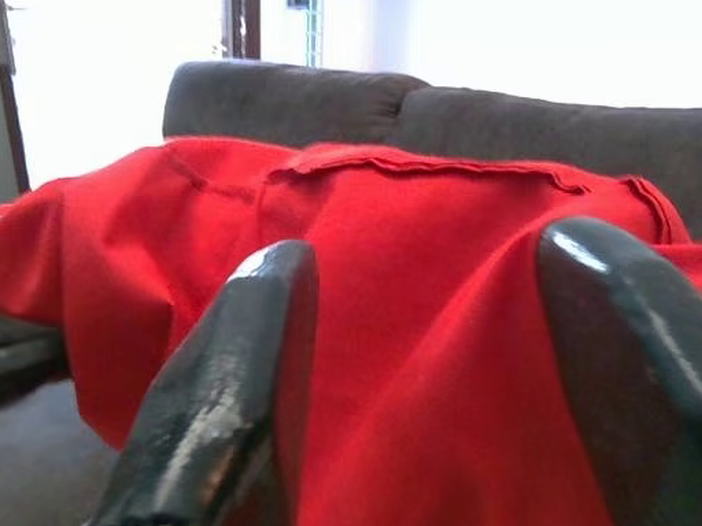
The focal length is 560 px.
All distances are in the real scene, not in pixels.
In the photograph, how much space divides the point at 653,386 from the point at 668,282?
15 mm

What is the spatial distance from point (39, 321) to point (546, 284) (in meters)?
0.168

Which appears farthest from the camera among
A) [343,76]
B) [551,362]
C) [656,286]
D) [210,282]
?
[343,76]

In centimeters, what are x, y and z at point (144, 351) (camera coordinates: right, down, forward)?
(-6.3, 2.7, 16.9)

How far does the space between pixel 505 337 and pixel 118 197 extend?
0.138m

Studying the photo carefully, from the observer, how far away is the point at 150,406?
0.199 ft

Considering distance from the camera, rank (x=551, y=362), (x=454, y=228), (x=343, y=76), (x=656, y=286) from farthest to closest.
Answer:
(x=343, y=76) → (x=454, y=228) → (x=551, y=362) → (x=656, y=286)

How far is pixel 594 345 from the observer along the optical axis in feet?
0.247

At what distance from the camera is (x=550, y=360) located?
94 mm

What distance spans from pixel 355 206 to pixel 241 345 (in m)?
0.072

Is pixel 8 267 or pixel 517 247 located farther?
pixel 8 267

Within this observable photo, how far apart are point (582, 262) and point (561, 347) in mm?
15

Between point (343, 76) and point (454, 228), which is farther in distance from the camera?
point (343, 76)

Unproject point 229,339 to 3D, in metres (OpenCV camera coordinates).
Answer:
(-0.014, 0.009, 0.064)

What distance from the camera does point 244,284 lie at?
0.073 metres

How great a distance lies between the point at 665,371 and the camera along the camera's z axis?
6.1 cm

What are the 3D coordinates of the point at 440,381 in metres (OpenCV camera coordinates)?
(0.017, 0.022, 0.105)

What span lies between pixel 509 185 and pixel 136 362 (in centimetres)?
12.2

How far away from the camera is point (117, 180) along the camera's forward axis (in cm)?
18.9

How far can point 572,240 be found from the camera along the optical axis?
0.285 feet

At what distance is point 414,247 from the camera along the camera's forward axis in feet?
0.397

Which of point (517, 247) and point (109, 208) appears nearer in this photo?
point (517, 247)

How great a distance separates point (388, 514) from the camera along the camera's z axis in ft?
0.341
